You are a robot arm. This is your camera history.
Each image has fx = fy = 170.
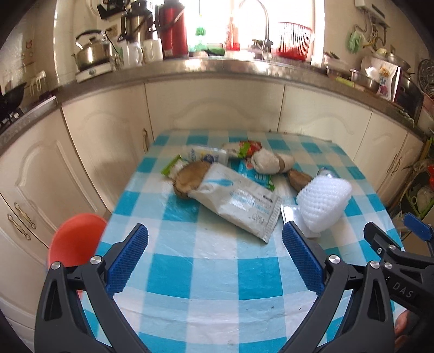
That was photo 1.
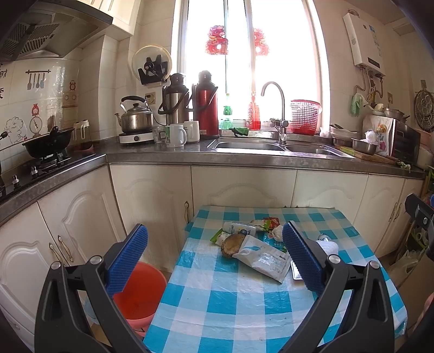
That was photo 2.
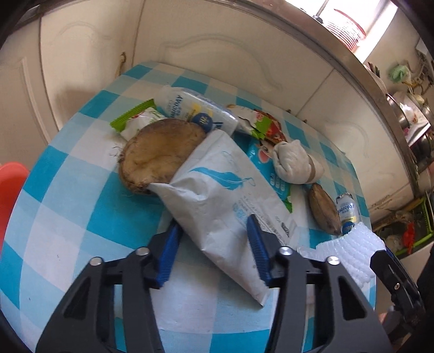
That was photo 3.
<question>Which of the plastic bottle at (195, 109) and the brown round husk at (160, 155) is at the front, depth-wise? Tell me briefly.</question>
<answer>The brown round husk, by the look of it.</answer>
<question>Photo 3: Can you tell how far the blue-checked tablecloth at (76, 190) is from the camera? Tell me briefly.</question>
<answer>Somewhere near 0.105 meters.</answer>
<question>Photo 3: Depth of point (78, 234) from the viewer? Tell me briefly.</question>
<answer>Depth: 0.090 meters.</answer>
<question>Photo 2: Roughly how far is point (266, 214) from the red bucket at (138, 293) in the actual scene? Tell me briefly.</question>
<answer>About 0.564 meters, straight-line.</answer>
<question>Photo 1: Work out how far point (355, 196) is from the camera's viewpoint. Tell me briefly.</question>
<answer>Depth: 0.274 meters.</answer>
